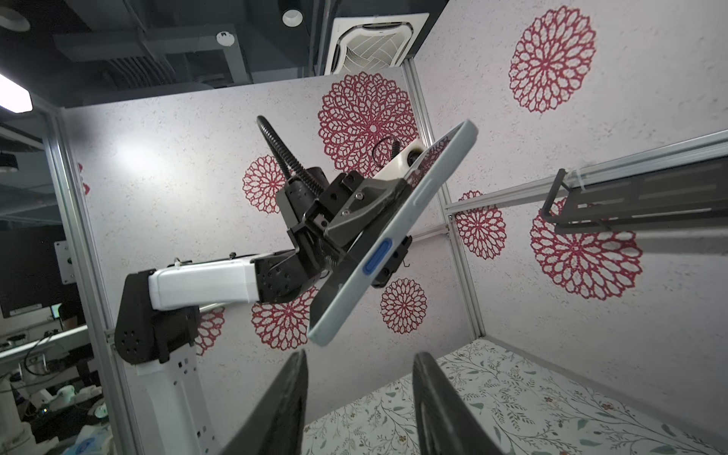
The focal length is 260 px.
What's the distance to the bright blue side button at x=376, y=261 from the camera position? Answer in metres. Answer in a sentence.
Measured from the camera, the bright blue side button at x=376, y=261 is 0.131 metres away.
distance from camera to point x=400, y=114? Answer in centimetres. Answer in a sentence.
Relative to the camera, point x=400, y=114 sits at a depth of 92.6 centimetres.
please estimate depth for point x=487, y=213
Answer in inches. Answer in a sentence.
Point x=487, y=213 sits 30.1 inches from the camera.
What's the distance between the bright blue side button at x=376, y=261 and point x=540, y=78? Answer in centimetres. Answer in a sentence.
From the bright blue side button at x=376, y=261 to point x=540, y=78 it is 62.5 centimetres.
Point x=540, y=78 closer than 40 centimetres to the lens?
nope
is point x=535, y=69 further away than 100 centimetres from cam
nope
